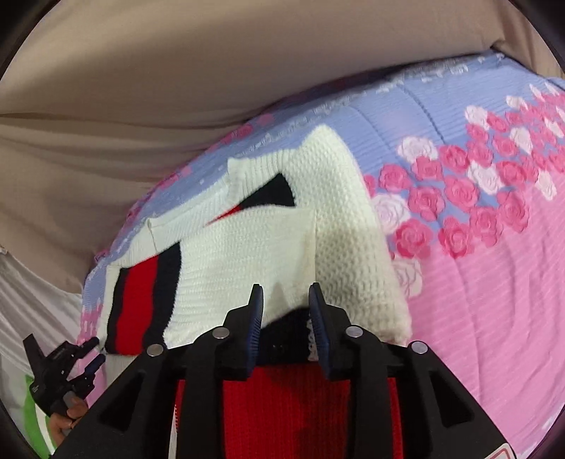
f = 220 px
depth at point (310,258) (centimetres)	16
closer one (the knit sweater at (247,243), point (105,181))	knit sweater at (247,243)
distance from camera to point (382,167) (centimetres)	19
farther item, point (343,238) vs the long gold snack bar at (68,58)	Can't see any long gold snack bar
